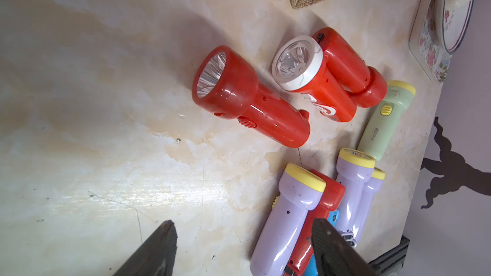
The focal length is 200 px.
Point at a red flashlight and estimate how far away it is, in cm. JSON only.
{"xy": [229, 91], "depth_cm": 12.8}
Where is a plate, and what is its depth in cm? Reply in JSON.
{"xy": [452, 20], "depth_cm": 45.0}
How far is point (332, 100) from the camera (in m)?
0.209
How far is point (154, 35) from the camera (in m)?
0.138
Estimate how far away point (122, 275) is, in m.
0.064
